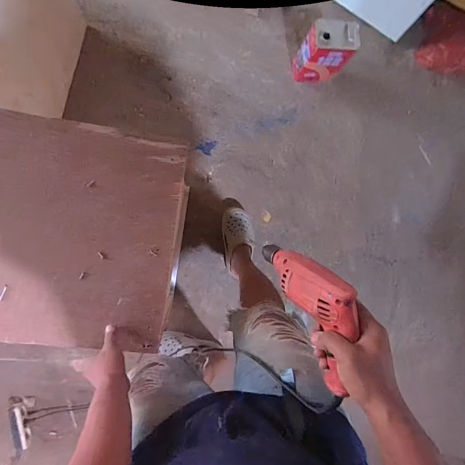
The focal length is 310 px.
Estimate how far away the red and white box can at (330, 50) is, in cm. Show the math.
Opposite edges: (344, 20), (307, 82)
Real span ~ 28.2 cm
Span in the image = sqrt((344 - 307)**2 + (82 - 20)**2) = 72 px
Distance from the camera = focal length * real span / span in the image = 310 * 28.2 / 72 = 121.4 cm
